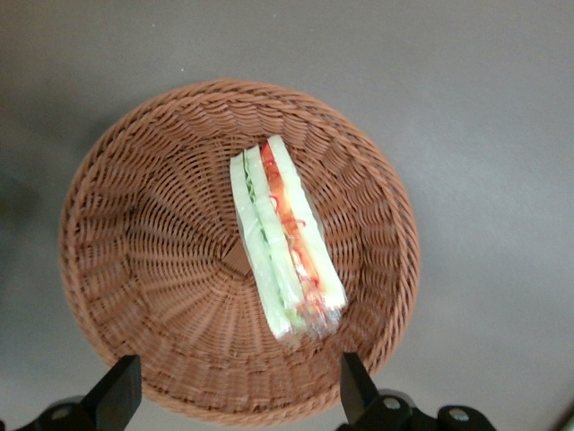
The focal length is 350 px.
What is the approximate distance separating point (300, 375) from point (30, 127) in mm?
335

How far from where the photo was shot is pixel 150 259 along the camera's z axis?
32.1 centimetres

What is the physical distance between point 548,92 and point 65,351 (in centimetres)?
52.0

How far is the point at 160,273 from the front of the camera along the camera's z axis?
322 mm

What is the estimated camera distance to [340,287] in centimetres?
21.1

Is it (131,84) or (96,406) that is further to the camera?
(131,84)

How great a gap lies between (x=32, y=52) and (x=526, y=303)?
508 mm

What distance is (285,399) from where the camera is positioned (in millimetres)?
314

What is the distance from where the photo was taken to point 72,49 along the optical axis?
299 millimetres

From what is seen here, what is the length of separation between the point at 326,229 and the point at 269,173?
0.253 ft

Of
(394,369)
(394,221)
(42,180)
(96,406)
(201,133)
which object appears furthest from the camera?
(394,369)

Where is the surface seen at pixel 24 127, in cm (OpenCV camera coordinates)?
(-24.0, -8.4, 31.3)

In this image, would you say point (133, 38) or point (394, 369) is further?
point (394, 369)

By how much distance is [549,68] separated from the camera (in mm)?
294

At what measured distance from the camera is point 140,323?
1.069 ft

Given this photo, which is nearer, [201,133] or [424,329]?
[201,133]

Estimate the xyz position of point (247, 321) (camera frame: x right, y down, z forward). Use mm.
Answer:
(-40, 96, 332)

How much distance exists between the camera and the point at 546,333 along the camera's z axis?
0.342m

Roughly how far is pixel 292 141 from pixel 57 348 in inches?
12.62

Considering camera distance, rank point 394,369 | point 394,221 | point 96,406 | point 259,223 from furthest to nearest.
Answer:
point 394,369
point 394,221
point 259,223
point 96,406

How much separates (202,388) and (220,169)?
0.202 metres

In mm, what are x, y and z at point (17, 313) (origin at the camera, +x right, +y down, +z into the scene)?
(-276, 95, 351)

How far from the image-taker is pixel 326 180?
30.3cm
